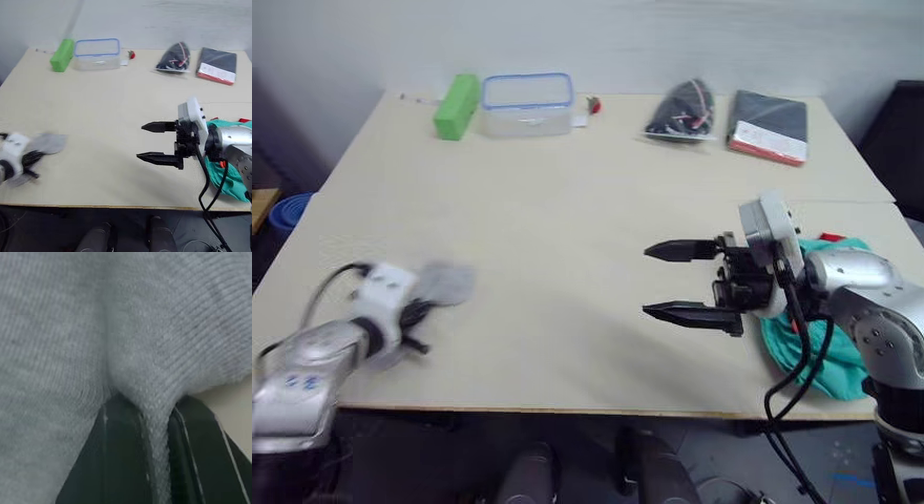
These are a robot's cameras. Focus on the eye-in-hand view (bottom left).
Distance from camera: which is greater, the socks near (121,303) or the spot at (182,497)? My answer is the socks near (121,303).
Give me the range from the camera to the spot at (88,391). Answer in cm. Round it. Roughly 9 centimetres.
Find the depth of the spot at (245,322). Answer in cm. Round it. The spot at (245,322) sits about 9 centimetres away.
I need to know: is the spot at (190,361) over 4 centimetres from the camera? yes
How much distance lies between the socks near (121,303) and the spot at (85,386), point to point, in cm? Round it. Roughly 2 centimetres in a straight line.
